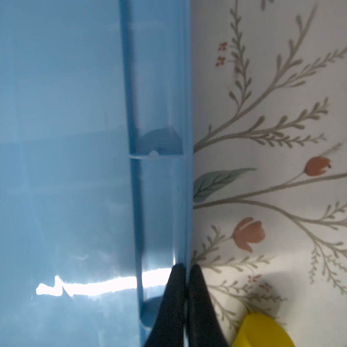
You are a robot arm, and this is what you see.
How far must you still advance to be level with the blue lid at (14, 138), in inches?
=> about 0.7 in
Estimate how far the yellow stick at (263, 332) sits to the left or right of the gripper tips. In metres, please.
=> right 0.036 m
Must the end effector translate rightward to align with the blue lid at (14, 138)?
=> no
